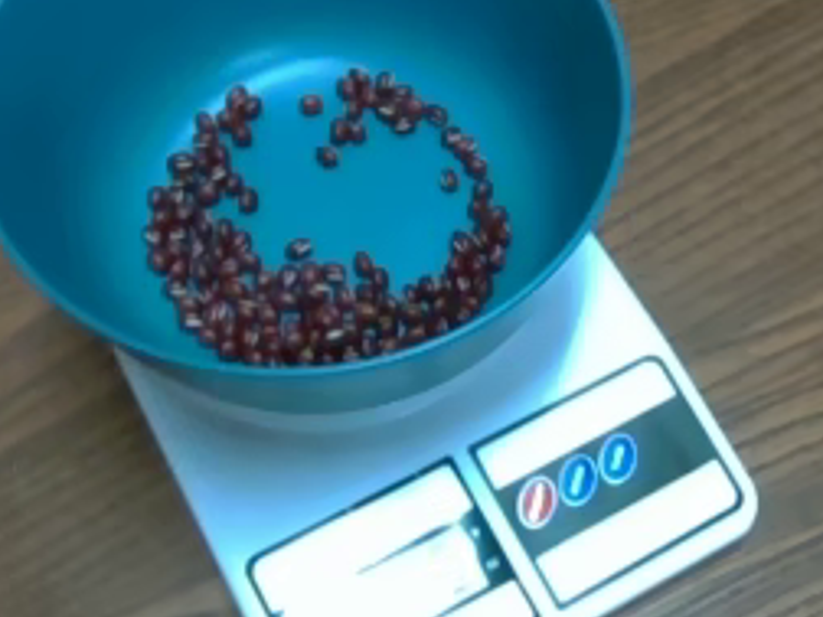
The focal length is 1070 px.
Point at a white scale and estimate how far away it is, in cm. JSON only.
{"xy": [442, 527], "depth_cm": 31.2}
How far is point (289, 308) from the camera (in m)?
0.309
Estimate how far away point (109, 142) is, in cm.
31.5
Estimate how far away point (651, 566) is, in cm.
31.7
